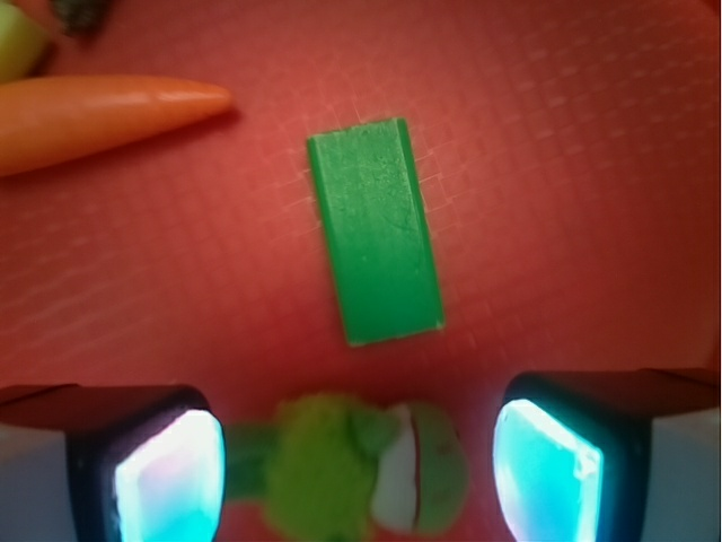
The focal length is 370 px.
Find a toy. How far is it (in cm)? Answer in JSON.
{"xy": [361, 469], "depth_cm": 9.3}
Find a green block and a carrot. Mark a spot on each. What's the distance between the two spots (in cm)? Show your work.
Green block: at (372, 230), depth: about 10.5 cm
Carrot: at (100, 114), depth: about 10.2 cm
Difference across the image: about 8.5 cm
Depth difference = 10.5 - 10.2 = 0.3 cm
Distance = sqrt(difference across the image^2 + depth difference^2) = sqrt(8.5^2 + 0.3^2) = 8.5 cm
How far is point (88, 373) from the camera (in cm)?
12.4
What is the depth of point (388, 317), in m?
0.106
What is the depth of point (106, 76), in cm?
10.3
